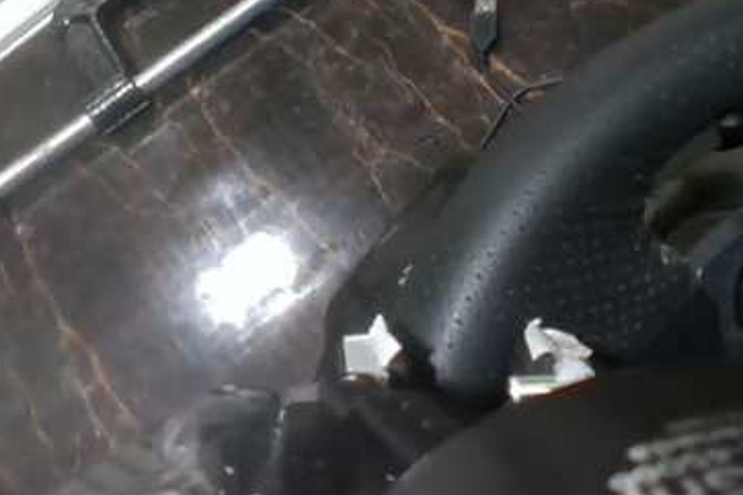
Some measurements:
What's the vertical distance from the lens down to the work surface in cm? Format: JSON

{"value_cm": 46.4}

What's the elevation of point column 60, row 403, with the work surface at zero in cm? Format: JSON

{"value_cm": 0.0}

